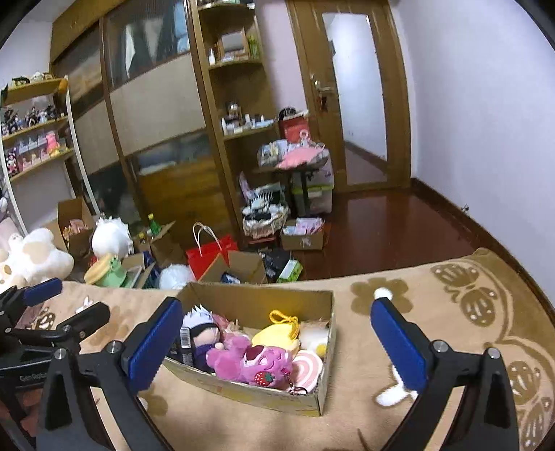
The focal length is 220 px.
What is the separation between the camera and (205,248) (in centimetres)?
94.9

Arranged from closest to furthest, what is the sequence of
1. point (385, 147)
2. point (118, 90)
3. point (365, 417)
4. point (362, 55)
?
point (365, 417), point (118, 90), point (362, 55), point (385, 147)

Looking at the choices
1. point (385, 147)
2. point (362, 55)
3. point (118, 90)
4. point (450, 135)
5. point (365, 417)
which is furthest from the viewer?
point (385, 147)

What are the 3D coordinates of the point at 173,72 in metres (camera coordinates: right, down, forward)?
(-0.594, -0.885, 0.959)

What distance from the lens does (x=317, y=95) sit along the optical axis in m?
1.538

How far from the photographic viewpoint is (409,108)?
152.9 centimetres

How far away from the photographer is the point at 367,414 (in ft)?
0.632

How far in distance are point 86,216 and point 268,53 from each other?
1.723m

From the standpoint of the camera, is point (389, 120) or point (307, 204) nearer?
point (307, 204)

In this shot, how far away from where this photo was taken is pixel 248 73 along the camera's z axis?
1191 mm

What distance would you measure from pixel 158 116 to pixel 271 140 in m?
0.747

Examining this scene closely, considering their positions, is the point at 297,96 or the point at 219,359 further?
the point at 297,96

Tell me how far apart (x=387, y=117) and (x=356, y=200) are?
79.6 centimetres

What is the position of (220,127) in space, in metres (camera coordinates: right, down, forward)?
(-0.317, -0.546, 1.134)

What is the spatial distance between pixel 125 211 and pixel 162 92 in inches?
39.94

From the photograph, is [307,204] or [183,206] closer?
[307,204]

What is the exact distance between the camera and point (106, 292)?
1.673ft

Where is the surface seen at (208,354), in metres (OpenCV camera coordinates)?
(-0.090, 0.166, 0.245)

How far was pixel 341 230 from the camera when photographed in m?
1.465

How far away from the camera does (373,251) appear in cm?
121.7

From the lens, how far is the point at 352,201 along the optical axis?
1834 millimetres

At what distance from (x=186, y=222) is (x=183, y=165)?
402 mm

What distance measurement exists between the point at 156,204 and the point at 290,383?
61.37 inches
